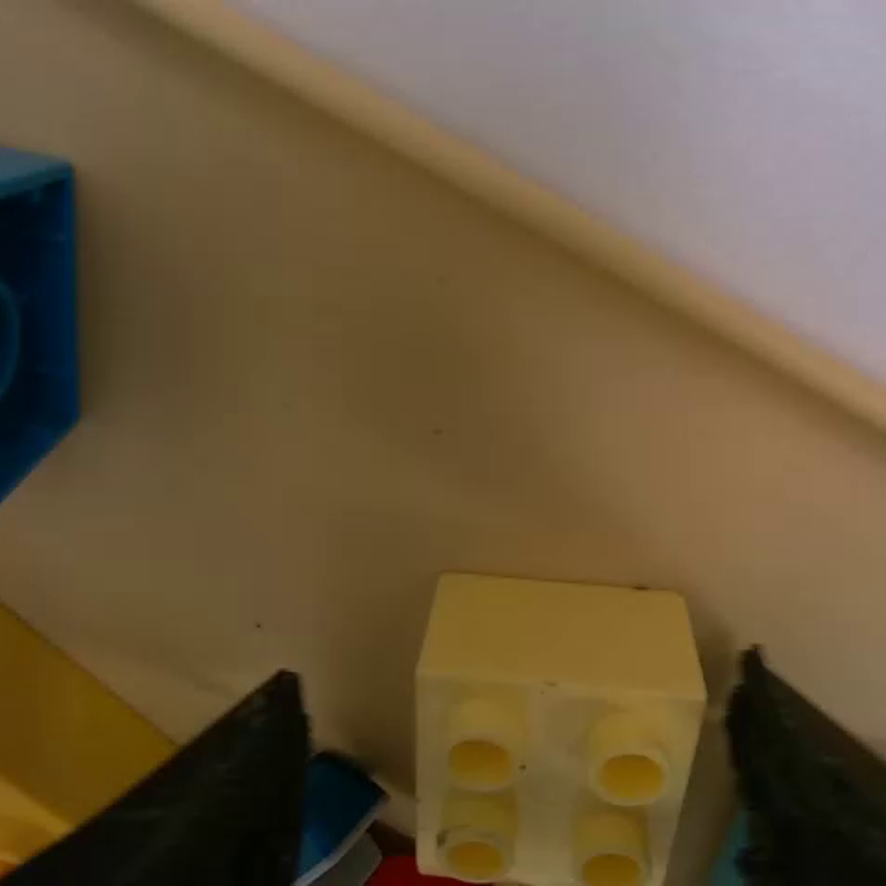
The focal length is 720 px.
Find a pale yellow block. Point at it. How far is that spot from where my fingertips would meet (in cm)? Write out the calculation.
Where the fingertips would meet: at (508, 711), depth: about 9.5 cm
Pale yellow block: at (563, 709), depth: about 7.8 cm
Ahead = object depth - fingertip depth = 7.8 - 9.5 = -1.7 cm
Right of the fingertips: about 0.6 cm
Down from the fingertips: about -0.6 cm
Distance = sqrt(ahead^2 + right^2 + down^2) = sqrt((-1.7)^2 + 0.6^2 + (-0.6)^2) = 1.9 cm
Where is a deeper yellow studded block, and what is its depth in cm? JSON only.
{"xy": [10, 741], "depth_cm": 9.5}
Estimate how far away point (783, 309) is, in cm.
7.8
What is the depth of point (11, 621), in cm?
10.4
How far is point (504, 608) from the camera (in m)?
0.088
